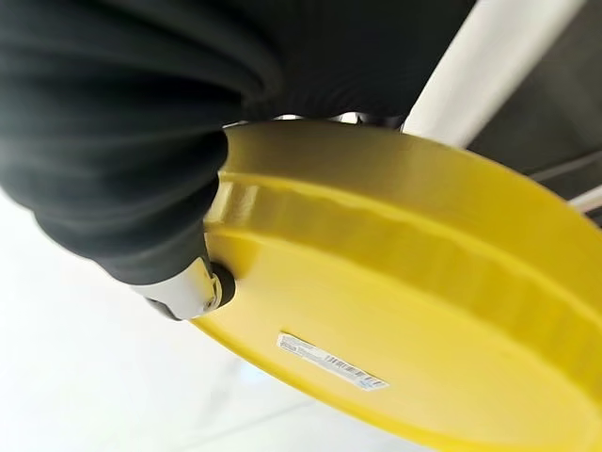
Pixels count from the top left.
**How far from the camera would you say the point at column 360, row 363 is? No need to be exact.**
Roughly 6 inches

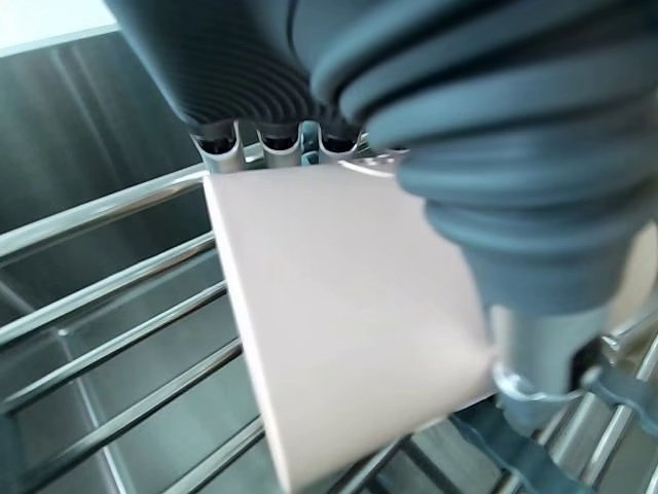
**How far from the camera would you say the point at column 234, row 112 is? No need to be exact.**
Roughly 3 inches

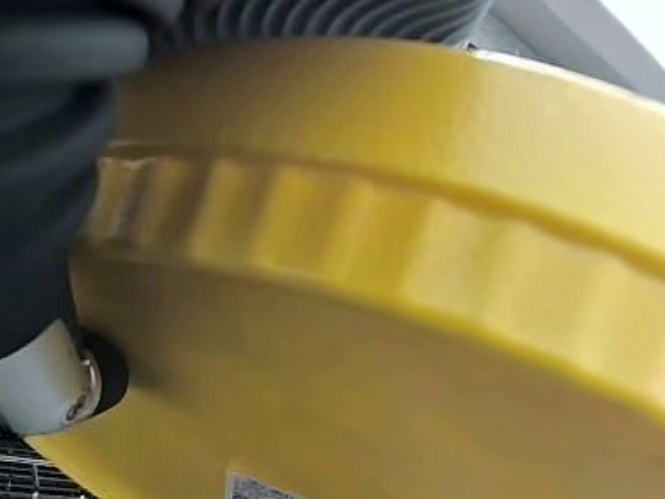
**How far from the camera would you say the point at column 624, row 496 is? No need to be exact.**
Roughly 4 inches

